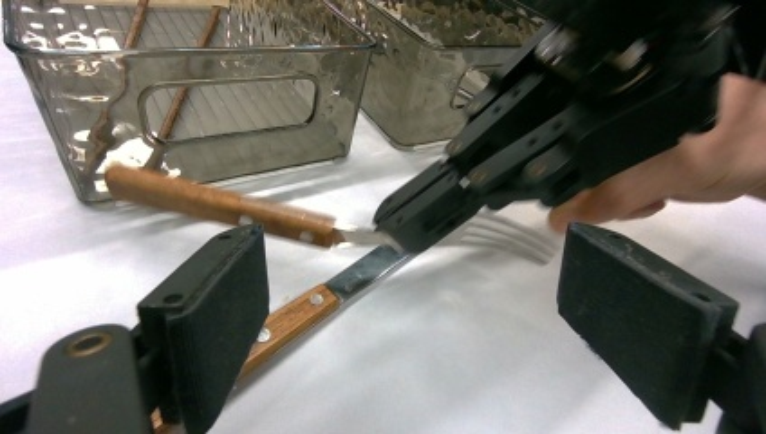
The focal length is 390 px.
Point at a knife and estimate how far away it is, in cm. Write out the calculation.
Pixel: (309, 310)
Edges: (309, 289), (328, 318)
Span in pixels = √((328 − 309)² + (318 − 289)²) = 35 px
Actual span ≈ 1.5 cm
Depth = focal length × actual span ÷ span in pixels = 390 × 1.5 ÷ 35 = 16.7 cm
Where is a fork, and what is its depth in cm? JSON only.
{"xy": [141, 187], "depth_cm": 16.3}
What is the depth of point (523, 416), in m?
0.161
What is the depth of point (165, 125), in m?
0.232
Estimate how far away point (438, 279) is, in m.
0.204
